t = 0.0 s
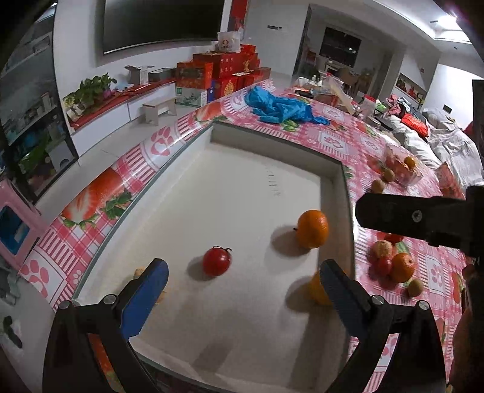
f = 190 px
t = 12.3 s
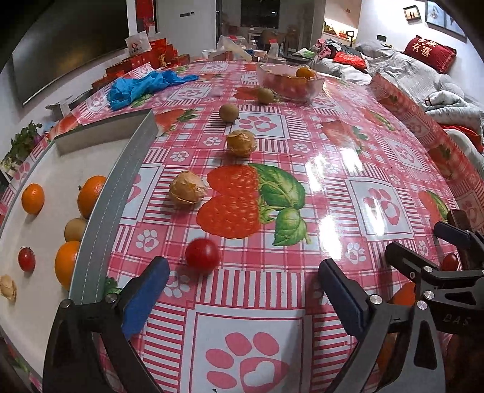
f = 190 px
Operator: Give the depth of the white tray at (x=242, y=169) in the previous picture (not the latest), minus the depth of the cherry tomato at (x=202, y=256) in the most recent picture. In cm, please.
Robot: 15
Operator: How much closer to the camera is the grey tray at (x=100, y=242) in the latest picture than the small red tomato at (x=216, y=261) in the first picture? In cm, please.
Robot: 4
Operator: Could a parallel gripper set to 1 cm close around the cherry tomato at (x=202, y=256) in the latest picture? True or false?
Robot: False.
